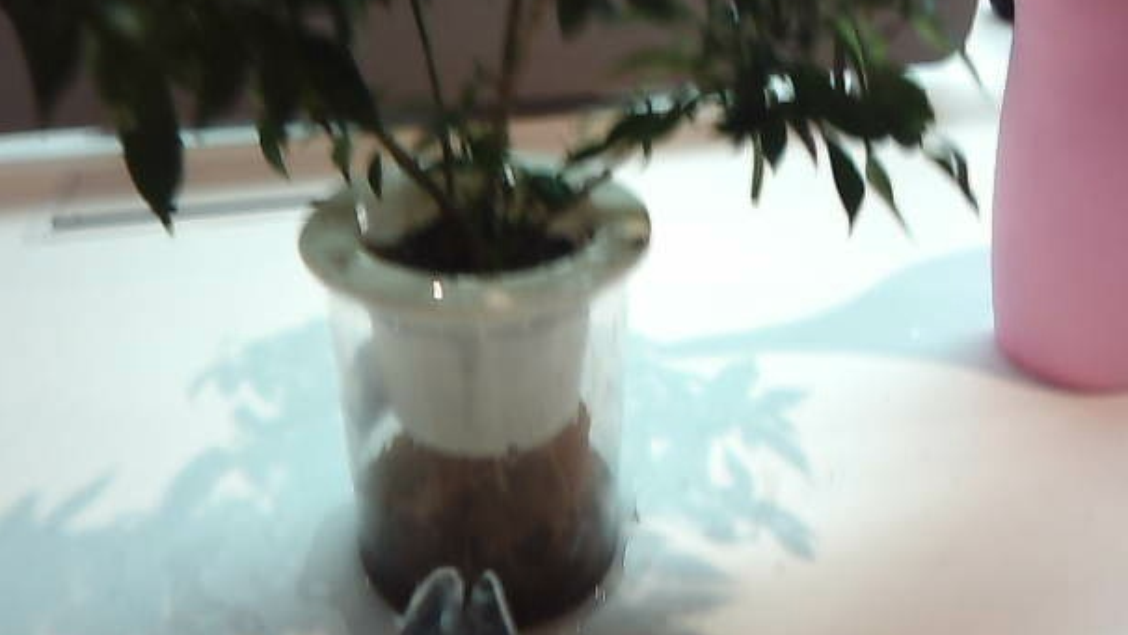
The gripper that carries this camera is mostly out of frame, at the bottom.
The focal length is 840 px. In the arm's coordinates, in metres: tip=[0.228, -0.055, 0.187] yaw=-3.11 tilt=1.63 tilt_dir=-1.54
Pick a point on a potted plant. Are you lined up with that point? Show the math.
Potted plant: at (471, 259)
Spot straight below the gripper: below the picture
Offset right in the picture ≈ -0.018 m
Offset up in the picture ≈ 0.176 m
Picture right, in the arm's axes = (cos(yaw), sin(yaw)) = (cos(-3.11), sin(-3.11)) = (-1.000, -0.032)
Picture up, in the arm's axes = (-sin(yaw), cos(yaw)) = (0.032, -1.000)
Move = offset right * picture right + offset up * picture up = -0.018 * (-1.000, -0.032) + 0.176 * (0.032, -1.000) = (0.024, -0.175) m
New position = tip + move = (0.228, -0.055) + (0.024, -0.175) = (0.252, -0.230) m
Length of the move = sqrt(0.024^2 + (-0.175)^2) = 0.177 m
Lined up (within 0.02 m)? 0.177 >= 0.02, so no
